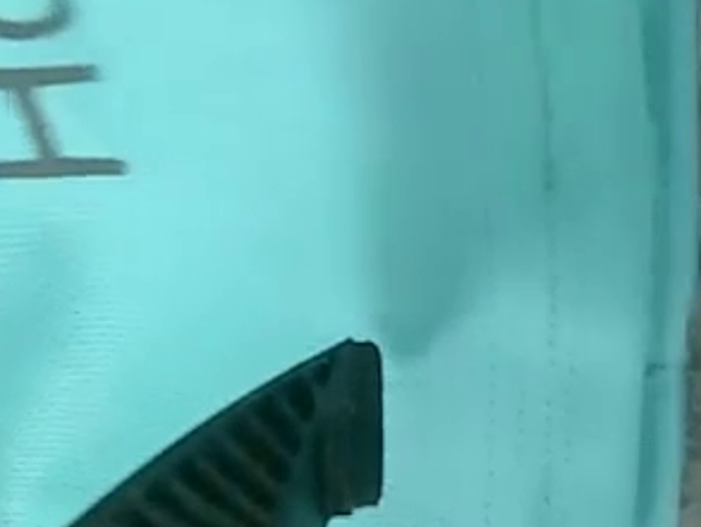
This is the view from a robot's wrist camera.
The spot at pixel (360, 326) and the spot at pixel (147, 511): which is further from the camera? The spot at pixel (360, 326).
More than 21 cm between the camera and the spot at pixel (39, 247)? No.
Is the spot at pixel (328, 315) less than 30 cm away from where the picture was taken? Yes.
